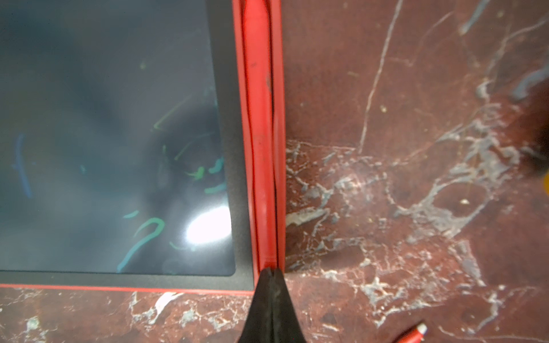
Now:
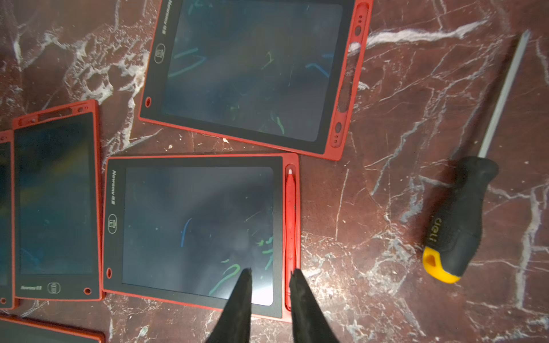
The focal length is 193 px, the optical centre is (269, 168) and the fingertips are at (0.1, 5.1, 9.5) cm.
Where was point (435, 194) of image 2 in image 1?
out of view
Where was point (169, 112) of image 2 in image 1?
out of view
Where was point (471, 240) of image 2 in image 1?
out of view
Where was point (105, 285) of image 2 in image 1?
out of view
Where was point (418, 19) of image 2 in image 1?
out of view
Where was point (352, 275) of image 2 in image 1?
[385, 213]
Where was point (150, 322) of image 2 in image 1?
[37, 312]
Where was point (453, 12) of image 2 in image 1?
out of view
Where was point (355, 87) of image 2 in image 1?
out of view
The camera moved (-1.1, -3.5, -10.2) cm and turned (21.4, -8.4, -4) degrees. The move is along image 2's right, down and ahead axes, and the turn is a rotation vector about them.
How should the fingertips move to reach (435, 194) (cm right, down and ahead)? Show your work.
Match in image 1: out of view, so can't triangulate
Depth by eye ≈ 15.8 cm
Right of the camera = (x - centre x) * depth / focal length = (435 - 269) * 15.8 / 193 = 13.6 cm
Down from the camera = (y - centre y) * depth / focal length = (194 - 168) * 15.8 / 193 = 2.1 cm
Offset = (right, down, depth) - fingertips = (13.6, 2.1, 15.8) - (0.1, 5.1, 9.5) = (13.5, -3.0, 6.3) cm
Between the fingers? no
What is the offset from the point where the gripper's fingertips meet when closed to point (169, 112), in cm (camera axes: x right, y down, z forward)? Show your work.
Match in image 1: out of view, so can't triangulate
Depth by eye ≈ 21.1 cm
Right of the camera ≈ -10.9 cm
Down from the camera ≈ -5.7 cm
Offset = (right, down, depth) - fingertips = (-10.9, -5.7, 21.1) - (0.1, 5.1, 9.5) = (-11.0, -10.8, 11.6) cm
Between the fingers? no
